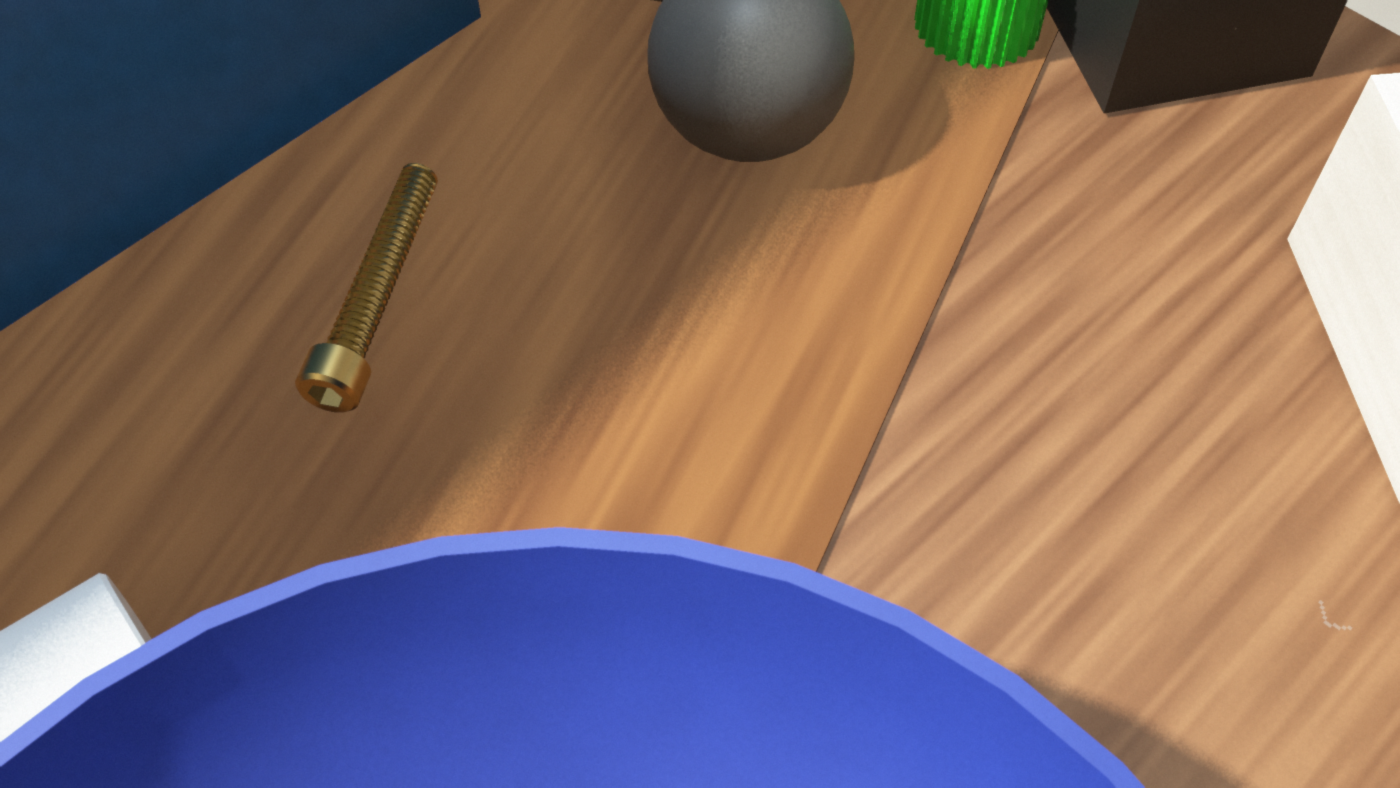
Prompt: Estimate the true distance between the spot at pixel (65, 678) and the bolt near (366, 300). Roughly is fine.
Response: 9 centimeters.

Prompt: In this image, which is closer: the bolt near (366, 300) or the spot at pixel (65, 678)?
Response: The spot at pixel (65, 678).

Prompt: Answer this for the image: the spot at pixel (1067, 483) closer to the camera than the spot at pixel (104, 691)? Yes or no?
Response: No.

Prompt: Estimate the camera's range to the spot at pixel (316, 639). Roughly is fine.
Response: 21 centimeters.

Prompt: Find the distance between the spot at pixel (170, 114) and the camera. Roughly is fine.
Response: 29 centimeters.

